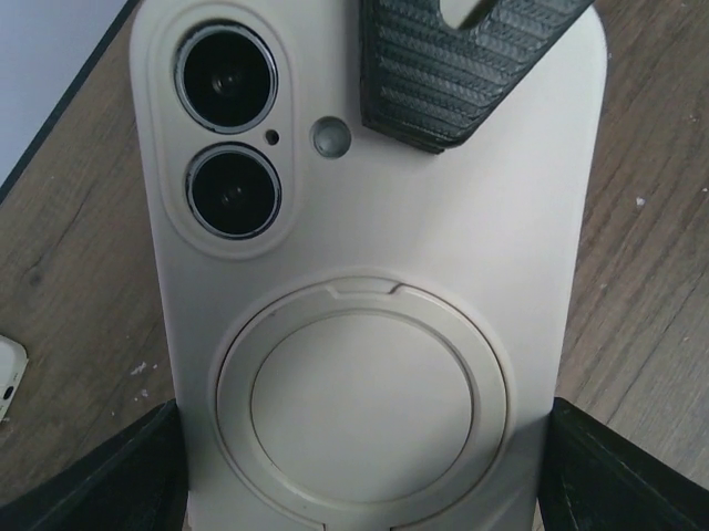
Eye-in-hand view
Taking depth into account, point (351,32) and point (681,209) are 27.7 cm apart.
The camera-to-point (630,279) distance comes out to 25.9 cm.
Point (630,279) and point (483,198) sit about 23.7 cm from each other.
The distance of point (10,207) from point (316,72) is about 47.8 cm.
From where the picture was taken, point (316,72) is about 6.5 cm away.
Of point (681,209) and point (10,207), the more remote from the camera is point (10,207).
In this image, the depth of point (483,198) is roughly 7.1 cm.
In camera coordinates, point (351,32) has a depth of 6.4 cm.
